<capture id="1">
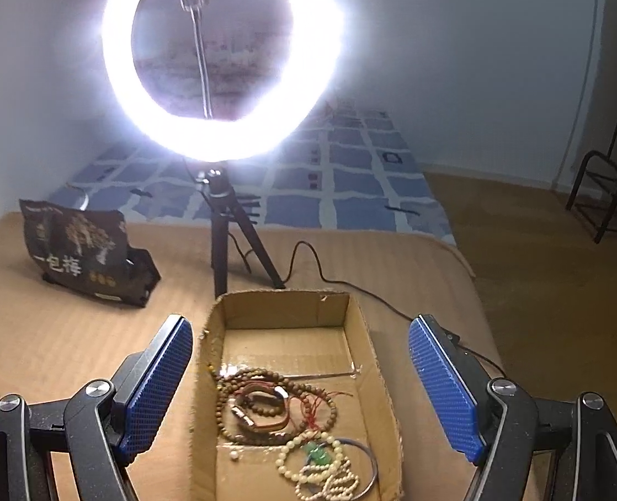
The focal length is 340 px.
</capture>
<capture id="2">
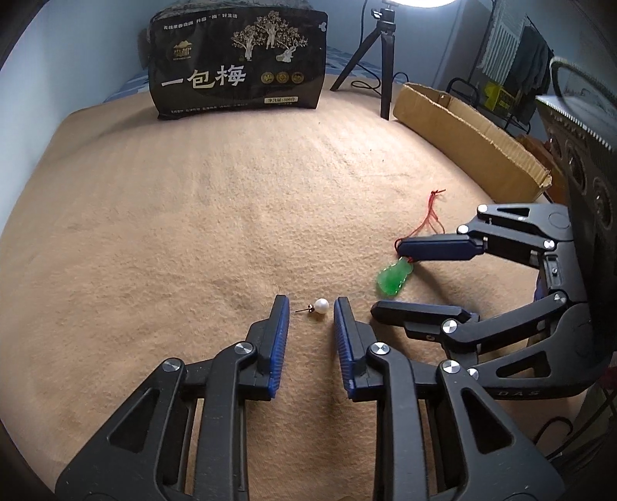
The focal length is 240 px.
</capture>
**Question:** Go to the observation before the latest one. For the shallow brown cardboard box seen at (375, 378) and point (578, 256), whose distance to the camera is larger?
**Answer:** Point (578, 256)

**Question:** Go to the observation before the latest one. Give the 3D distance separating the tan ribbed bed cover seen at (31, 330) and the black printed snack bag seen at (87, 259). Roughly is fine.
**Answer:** 0.15 m

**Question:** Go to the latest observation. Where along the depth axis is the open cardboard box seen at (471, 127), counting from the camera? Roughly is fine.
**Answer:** 0.22 m

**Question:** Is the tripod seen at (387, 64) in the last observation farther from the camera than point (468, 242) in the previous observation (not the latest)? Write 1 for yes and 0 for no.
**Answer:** 0

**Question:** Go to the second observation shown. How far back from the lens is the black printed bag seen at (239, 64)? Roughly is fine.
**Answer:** 0.23 m

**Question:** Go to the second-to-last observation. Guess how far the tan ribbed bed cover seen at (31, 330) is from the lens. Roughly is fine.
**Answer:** 0.37 m

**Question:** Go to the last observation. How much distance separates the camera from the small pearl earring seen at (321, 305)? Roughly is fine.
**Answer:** 0.13 m

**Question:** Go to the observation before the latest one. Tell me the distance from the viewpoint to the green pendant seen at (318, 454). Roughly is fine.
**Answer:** 0.29 m

